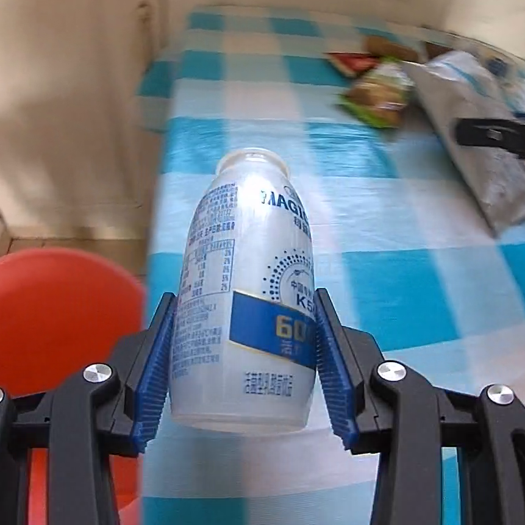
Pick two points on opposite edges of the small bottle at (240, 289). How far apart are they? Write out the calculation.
Real size: about 3.9 cm
Opposite edges: (179, 286), (313, 294)
Size in the image = sqrt((313 - 179)^2 + (294 - 286)^2) = 134 px
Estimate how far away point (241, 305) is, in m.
0.093
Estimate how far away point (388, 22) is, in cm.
45.8
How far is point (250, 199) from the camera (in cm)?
11.4
